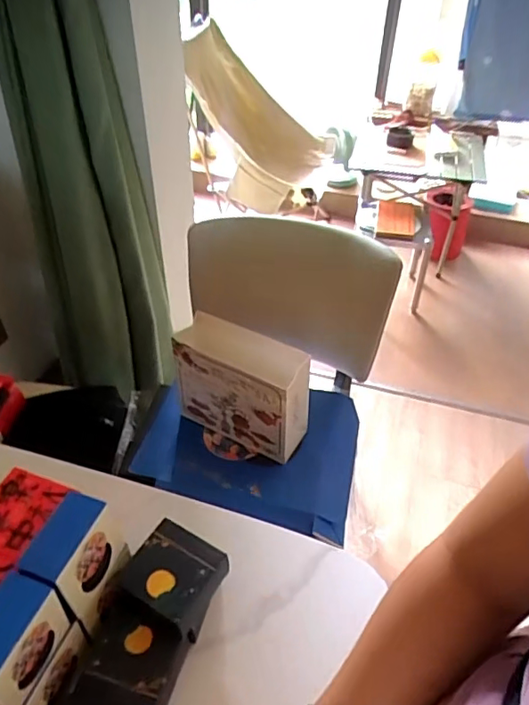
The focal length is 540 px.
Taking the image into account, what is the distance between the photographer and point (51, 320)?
1641 mm

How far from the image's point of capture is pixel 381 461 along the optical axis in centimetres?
165.8

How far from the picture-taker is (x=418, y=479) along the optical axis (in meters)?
1.637

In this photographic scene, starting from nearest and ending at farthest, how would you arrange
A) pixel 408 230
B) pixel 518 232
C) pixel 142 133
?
pixel 142 133 → pixel 408 230 → pixel 518 232

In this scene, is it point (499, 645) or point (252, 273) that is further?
point (252, 273)

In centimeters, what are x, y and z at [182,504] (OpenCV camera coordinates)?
(-11.0, 20.3, 72.2)

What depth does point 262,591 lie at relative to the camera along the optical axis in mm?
637

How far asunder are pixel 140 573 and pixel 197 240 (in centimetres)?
80.1

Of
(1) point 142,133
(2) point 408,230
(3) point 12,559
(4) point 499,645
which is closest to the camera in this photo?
(4) point 499,645

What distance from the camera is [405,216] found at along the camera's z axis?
1.946 meters

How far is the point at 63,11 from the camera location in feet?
3.871

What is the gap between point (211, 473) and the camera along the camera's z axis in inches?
41.33

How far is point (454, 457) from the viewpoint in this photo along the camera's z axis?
1.621 meters

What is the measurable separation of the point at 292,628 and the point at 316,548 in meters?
0.096

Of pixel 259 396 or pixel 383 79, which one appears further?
pixel 383 79

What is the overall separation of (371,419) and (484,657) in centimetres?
130.9

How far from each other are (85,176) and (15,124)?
181 mm

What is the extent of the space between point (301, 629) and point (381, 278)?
97.4cm

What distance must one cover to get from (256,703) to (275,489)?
18.88 inches

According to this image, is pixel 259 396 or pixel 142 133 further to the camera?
pixel 142 133

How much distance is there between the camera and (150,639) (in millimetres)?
556

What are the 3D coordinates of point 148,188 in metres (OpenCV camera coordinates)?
(-0.319, -0.450, 1.478)

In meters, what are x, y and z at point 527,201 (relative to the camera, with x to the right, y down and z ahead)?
(1.075, -0.617, 2.203)
